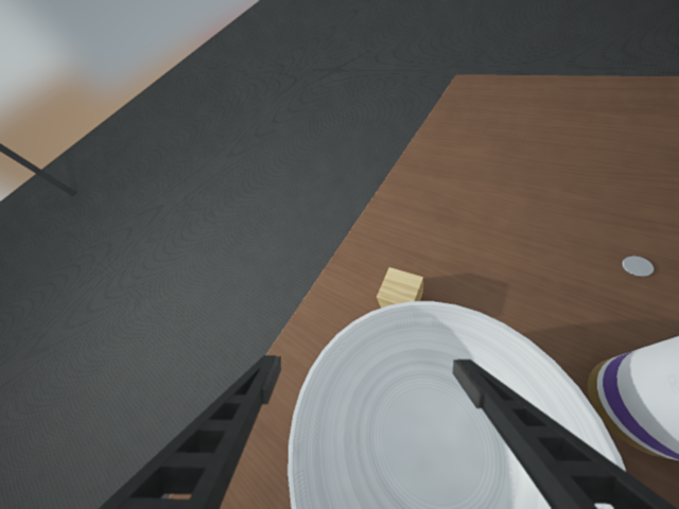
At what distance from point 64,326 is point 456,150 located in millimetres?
2138

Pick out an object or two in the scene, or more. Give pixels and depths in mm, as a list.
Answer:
- coin (638, 266): 244 mm
- bowl (418, 418): 230 mm
- cube (400, 288): 262 mm

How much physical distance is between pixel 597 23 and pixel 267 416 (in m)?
2.55

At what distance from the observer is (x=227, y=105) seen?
242.8cm

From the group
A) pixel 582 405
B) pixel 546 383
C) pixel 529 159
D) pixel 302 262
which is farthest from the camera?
pixel 302 262

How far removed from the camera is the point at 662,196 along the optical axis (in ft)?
0.89

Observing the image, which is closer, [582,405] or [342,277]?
[582,405]

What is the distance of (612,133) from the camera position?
0.33m

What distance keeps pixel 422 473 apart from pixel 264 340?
3.204 feet

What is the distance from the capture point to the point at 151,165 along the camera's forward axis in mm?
2228

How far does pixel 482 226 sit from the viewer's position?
31.1 cm

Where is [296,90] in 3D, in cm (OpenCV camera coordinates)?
(-36.0, -137.3, 218.9)

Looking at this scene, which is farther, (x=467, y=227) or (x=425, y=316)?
(x=467, y=227)

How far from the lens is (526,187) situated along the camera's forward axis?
32.2 cm

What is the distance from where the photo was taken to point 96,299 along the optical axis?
153.1cm

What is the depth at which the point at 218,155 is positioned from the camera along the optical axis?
2.00m

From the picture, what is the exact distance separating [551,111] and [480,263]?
272 mm

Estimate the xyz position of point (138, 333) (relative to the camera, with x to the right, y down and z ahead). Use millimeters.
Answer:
(-1004, 395, 1306)
